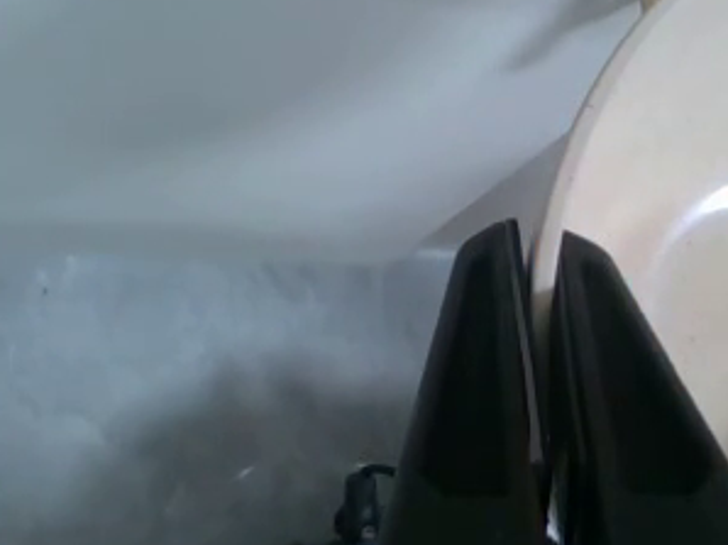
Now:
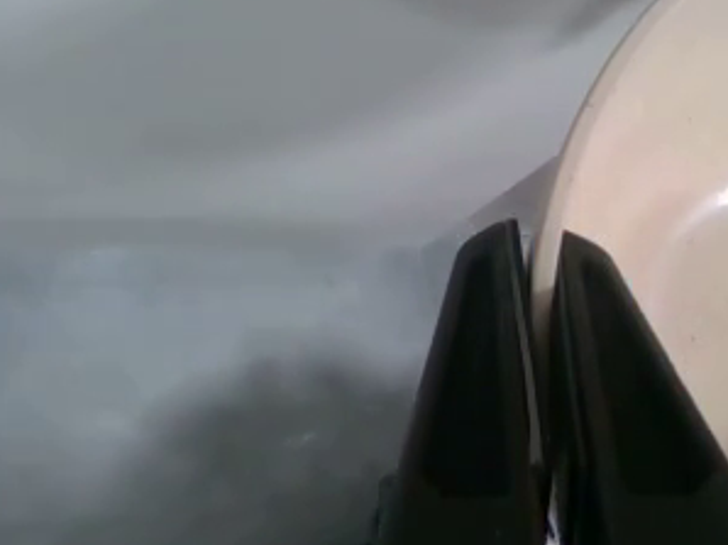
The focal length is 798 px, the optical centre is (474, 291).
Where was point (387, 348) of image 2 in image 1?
[352, 362]
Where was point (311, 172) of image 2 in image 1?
[291, 182]
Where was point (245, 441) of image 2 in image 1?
[209, 449]
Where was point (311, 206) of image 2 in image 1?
[286, 217]
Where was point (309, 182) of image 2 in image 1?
[287, 192]
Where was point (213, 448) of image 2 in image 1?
[178, 455]
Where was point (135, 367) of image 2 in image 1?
[104, 375]
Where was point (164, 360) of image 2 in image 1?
[133, 368]
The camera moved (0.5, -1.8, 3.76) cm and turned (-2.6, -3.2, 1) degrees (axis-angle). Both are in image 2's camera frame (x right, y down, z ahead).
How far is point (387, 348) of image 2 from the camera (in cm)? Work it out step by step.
In image 1: (352, 362)
Lens distortion: small
Without the rotation = (352, 362) rotated by (2.6, 3.2, -1) degrees = (399, 327)
Shift in y = 327 - 348 = -21 px
Pixels from centre = 327 - 291 = 36 px
Depth = (focal length * move down - pixels from centre * move ahead) / shift = (798 * (-1.8) - 36 * 3.76) / (-21) = (-1436.4 - 135.36) / (-21) = -1571.76 / (-21) = 74.8 cm
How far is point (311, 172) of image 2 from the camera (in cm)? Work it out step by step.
In image 1: (291, 182)
Lens distortion: small
Without the rotation = (291, 182) rotated by (2.6, 3.2, -1) degrees = (334, 149)
Shift in x = 334 - 311 = 23 px
Pixels from centre = 334 - 474 = -140 px
Depth = (focal length * move right - pixels from centre * move ahead) / shift = (798 * 0.5 - (-140) * 3.76) / 23 = (399 - (-526.4)) / 23 = 925.4 / 23 = 40.2 cm
